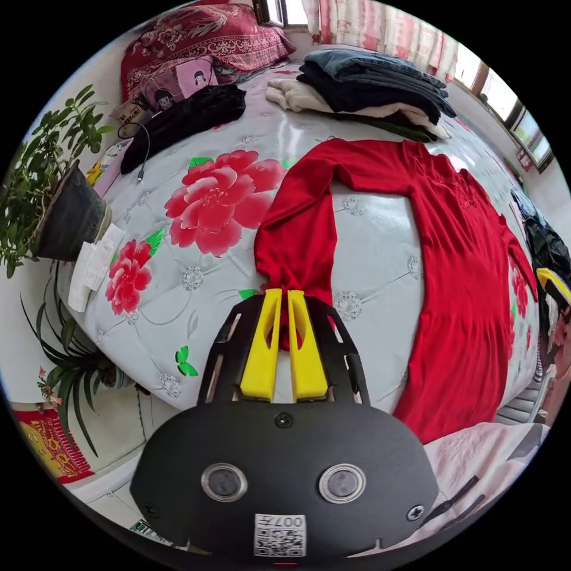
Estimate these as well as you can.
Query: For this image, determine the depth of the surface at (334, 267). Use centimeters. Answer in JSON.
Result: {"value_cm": 20.0}
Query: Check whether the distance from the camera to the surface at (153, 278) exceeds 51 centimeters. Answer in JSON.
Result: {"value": false}
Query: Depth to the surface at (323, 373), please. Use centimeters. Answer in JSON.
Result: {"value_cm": 6.7}
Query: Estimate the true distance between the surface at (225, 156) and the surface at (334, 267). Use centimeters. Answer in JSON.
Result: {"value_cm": 29.6}
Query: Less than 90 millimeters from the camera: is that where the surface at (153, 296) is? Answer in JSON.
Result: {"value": false}
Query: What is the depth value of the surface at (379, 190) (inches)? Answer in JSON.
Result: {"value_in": 8.6}
